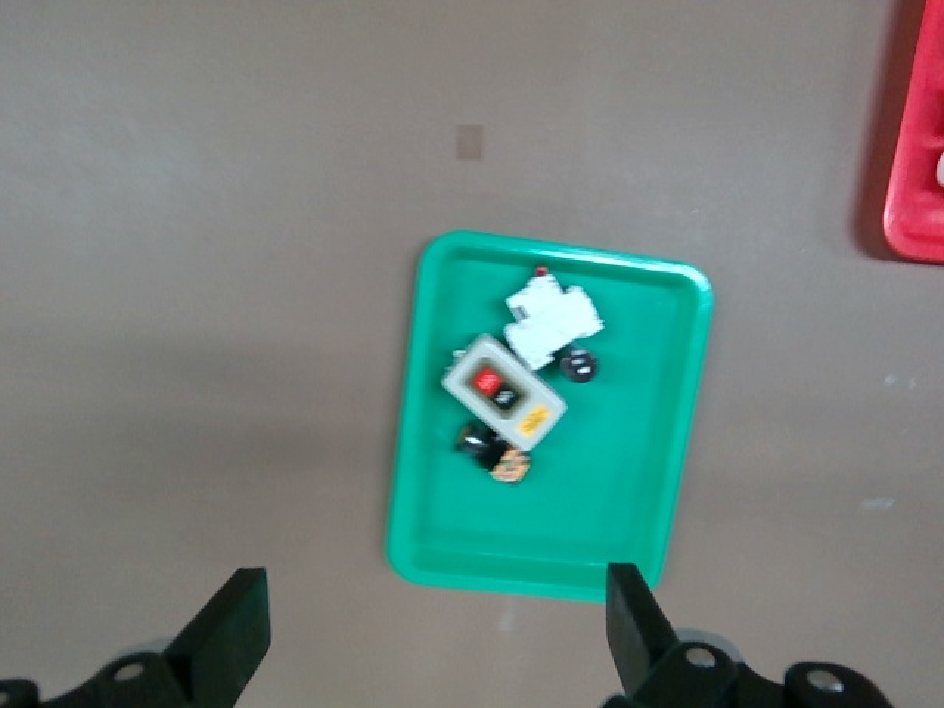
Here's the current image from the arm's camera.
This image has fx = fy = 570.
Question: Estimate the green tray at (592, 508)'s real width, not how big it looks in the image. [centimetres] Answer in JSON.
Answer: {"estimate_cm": 26.5}

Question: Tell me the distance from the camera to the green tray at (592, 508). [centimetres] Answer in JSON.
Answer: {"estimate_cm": 56.4}

